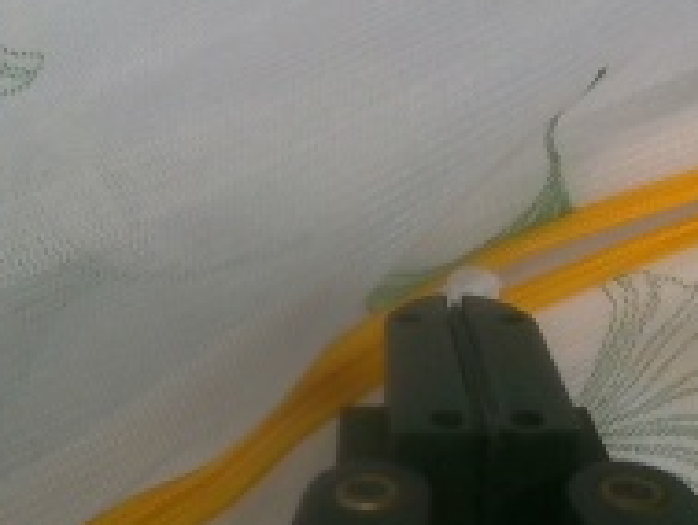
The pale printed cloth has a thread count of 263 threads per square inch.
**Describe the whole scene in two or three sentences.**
A dark gripper reaches in from the bottom of the view over a pale cloth printed with green leaf-like designs. A long yellow-orange band runs diagonally across the cloth, and a small whitish piece sits on it right at the gripper's tips. The picture is somewhat blurry.

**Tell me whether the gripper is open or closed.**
Closed, or very nearly so

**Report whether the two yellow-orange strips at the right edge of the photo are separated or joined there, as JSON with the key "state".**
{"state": "separated"}

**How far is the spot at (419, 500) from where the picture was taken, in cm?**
7.0 cm

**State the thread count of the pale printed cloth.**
The pale printed cloth has a thread count of 263 threads per square inch.

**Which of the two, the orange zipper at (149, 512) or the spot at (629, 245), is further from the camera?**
The spot at (629, 245)

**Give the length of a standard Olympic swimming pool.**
50 metres

